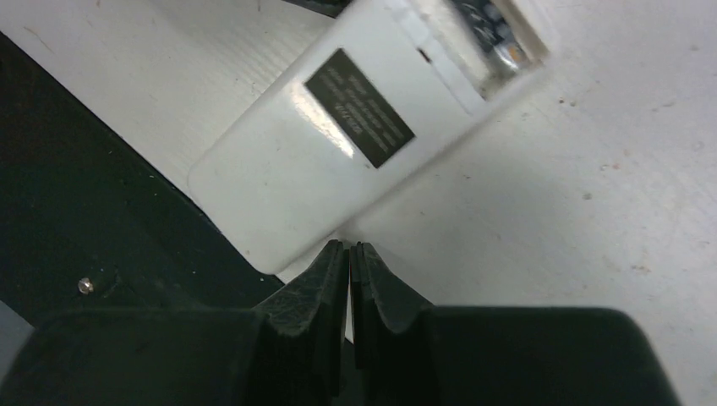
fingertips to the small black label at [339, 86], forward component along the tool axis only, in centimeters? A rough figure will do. 2
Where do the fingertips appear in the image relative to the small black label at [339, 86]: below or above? below
